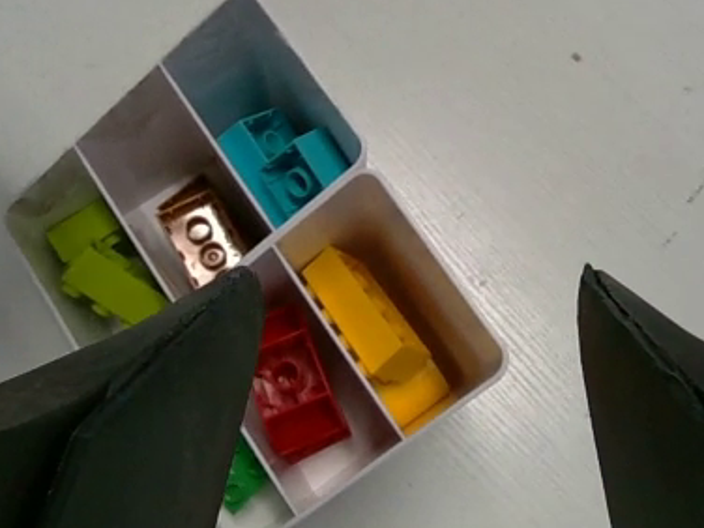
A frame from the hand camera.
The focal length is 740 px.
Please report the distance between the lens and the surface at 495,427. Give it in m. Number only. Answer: 0.393
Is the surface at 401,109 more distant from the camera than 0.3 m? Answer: Yes
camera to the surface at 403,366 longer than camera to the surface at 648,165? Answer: No
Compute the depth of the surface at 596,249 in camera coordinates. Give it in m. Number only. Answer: 0.412
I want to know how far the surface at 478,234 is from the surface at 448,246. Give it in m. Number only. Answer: 0.019
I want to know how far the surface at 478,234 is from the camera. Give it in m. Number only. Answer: 0.417
